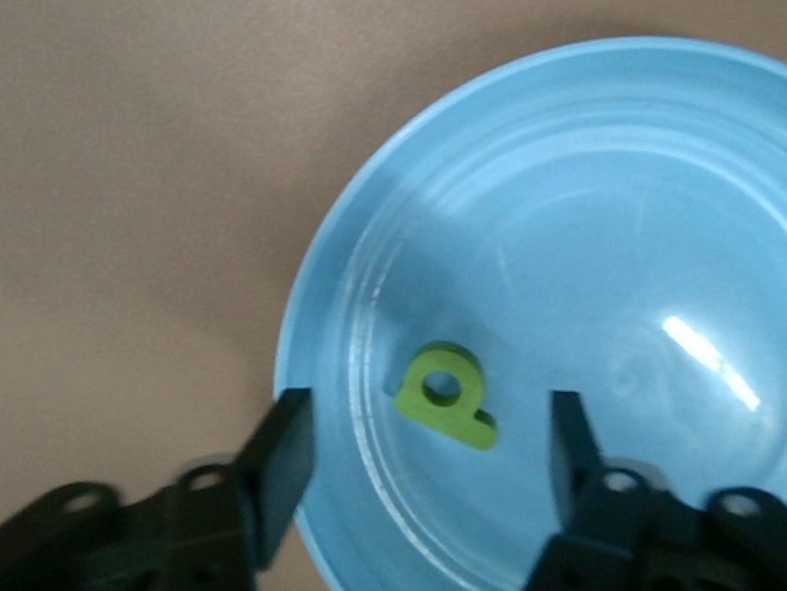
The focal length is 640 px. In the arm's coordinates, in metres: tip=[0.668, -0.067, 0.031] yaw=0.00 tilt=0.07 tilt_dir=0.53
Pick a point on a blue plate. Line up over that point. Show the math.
Blue plate: pixel (667, 229)
Going straight down, the gripper lands at: (430, 407)
Offset right in the image ≈ 0.072 m
Offset up in the image ≈ 0.052 m
Image right, in the arm's axes = (cos(yaw), sin(yaw)) = (cos(0.00), sin(0.00)) = (1.000, 0.000)
Image up, in the arm's axes = (-sin(yaw), cos(yaw)) = (0.000, 1.000)
Move = offset right × image right + offset up × image up = 0.072 × (1.000, 0.000) + 0.052 × (0.000, 1.000) = (0.072, 0.052) m
Target = tip + move = (0.668, -0.067) + (0.072, 0.052) = (0.740, -0.015) m
Distance to move = √(0.072² + 0.052²) = 0.089 m
Lined up already (within 0.02 m)? 0.089 ≥ 0.02, so no
